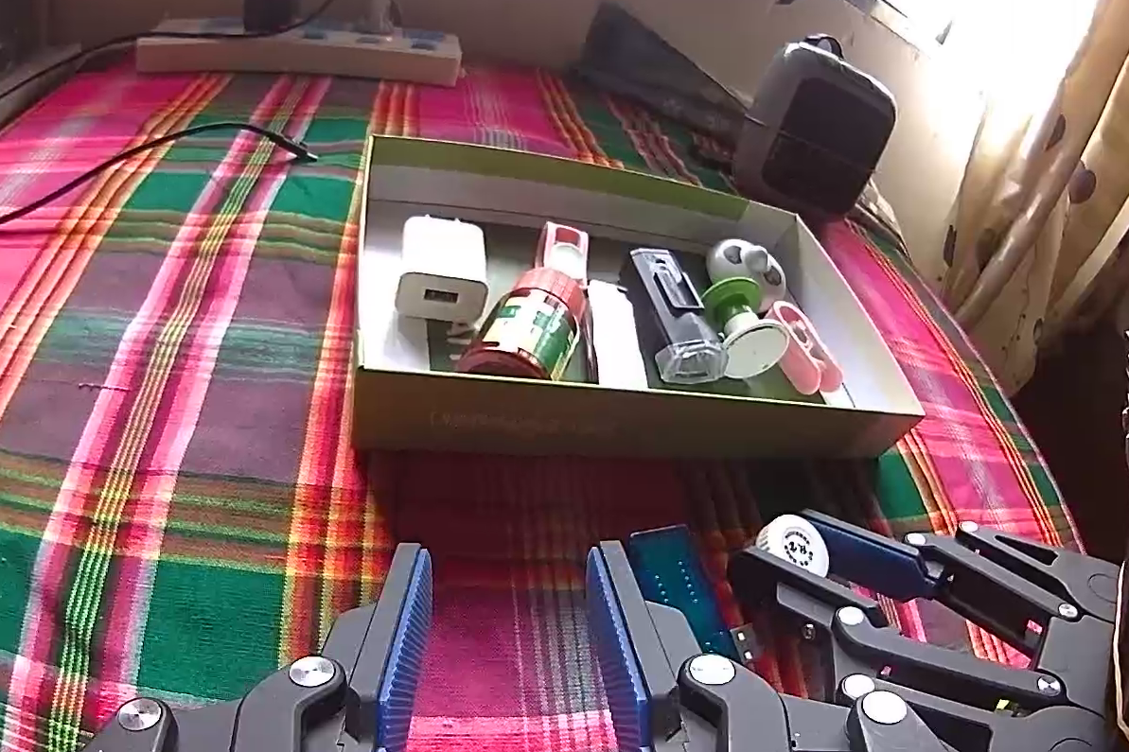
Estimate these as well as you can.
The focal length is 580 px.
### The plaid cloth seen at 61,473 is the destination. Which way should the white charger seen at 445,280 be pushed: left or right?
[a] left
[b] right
[a] left

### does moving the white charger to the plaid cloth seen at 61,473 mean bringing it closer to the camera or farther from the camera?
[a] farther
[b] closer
[b] closer

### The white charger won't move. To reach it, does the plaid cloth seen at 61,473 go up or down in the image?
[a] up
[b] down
[a] up

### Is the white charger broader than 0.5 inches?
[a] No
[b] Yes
[b] Yes

